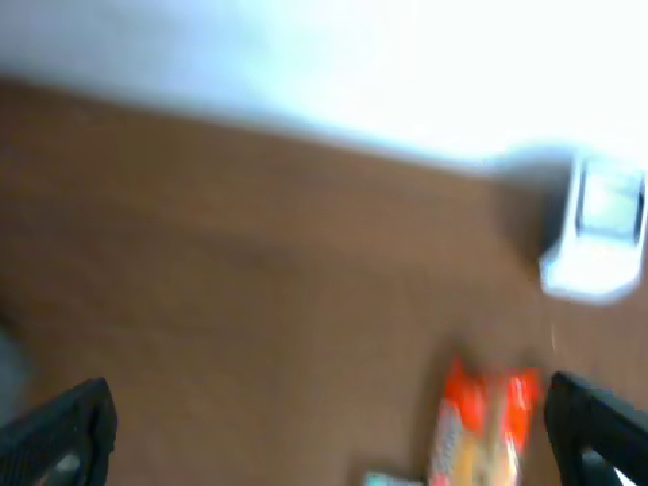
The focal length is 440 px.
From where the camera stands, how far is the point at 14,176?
483 millimetres

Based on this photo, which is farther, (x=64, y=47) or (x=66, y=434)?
(x=64, y=47)

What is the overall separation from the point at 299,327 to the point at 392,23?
0.303 m

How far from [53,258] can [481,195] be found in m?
0.491

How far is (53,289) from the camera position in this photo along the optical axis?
0.443 m

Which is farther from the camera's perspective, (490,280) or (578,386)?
(490,280)

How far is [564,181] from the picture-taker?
548 mm

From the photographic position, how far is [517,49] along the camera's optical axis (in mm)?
385

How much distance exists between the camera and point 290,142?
1.774ft

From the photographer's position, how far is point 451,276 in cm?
50.0

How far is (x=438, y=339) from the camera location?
47.0cm

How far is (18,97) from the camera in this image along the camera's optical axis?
0.520 meters

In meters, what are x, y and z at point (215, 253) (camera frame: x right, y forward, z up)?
(-0.117, 0.477, -0.011)

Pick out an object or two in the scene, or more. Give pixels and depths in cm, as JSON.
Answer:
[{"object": "orange packet", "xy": [488, 419], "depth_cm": 39.7}]

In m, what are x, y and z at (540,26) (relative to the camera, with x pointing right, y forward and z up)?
(0.182, 0.361, 0.182)

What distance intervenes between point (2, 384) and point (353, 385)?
0.316 m

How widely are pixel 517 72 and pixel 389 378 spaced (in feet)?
1.066

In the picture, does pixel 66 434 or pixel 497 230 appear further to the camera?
pixel 497 230
